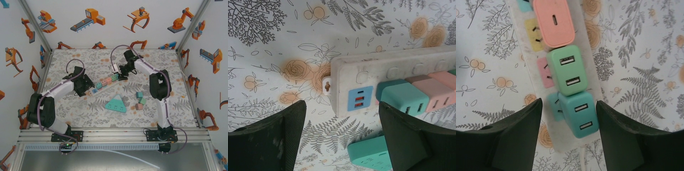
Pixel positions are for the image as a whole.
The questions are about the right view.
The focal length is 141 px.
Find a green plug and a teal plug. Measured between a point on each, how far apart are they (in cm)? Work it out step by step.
Green plug: at (568, 69), depth: about 11.5 cm
Teal plug: at (578, 114), depth: about 12.3 cm
Gap across the image: about 3.9 cm
Depth gap = 12.3 - 11.5 = 0.8 cm
Total distance = sqrt(gap across the image^2 + depth gap^2) = sqrt(3.9^2 + 0.8^2) = 4.0 cm
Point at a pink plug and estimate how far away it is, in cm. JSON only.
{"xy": [554, 23], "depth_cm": 11.3}
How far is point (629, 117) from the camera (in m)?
0.226
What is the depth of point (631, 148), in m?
0.063
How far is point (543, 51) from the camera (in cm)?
15.4
